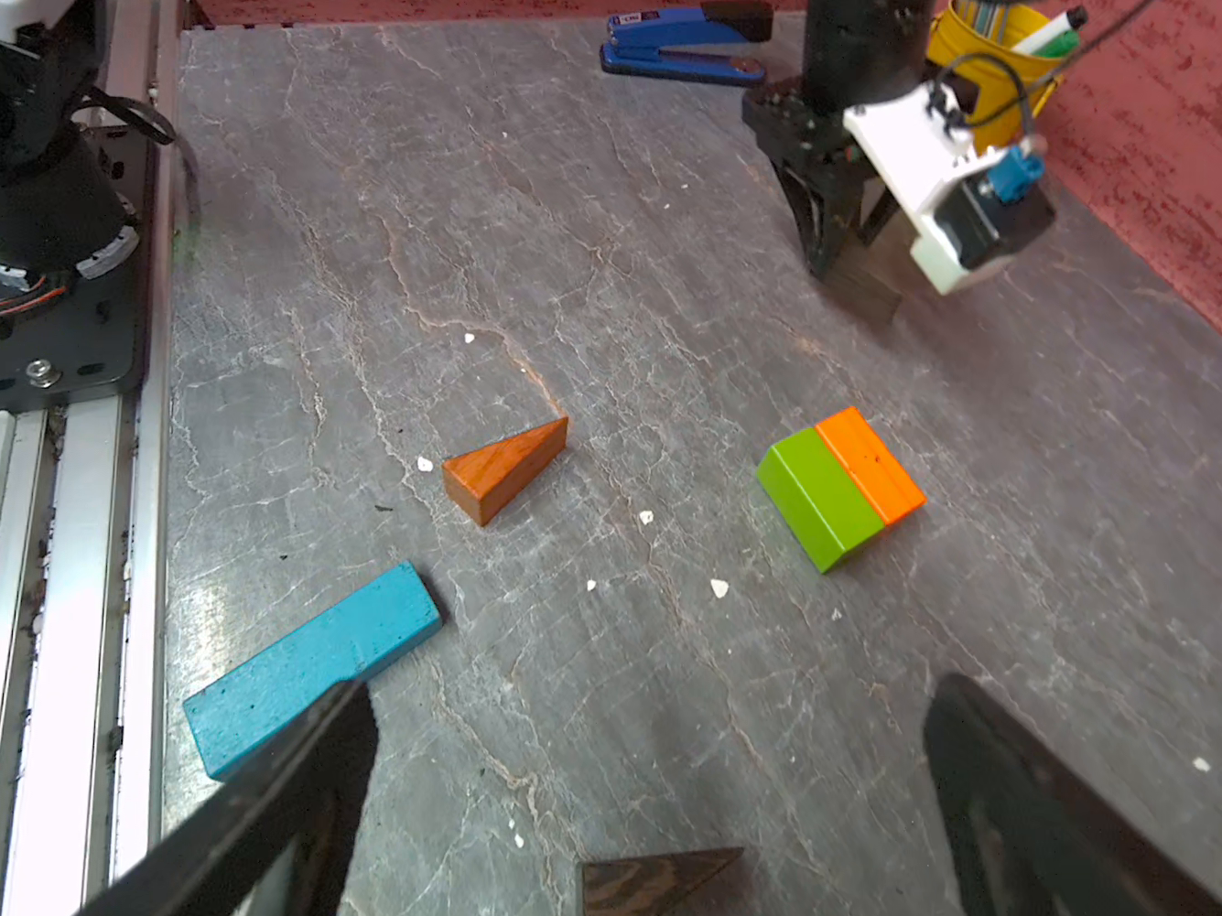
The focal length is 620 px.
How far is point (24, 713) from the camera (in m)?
0.235
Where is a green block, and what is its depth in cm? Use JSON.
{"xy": [818, 499], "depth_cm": 30.7}
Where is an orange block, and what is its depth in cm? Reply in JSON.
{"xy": [892, 490], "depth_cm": 31.6}
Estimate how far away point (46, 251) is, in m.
0.311
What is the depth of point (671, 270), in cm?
42.3
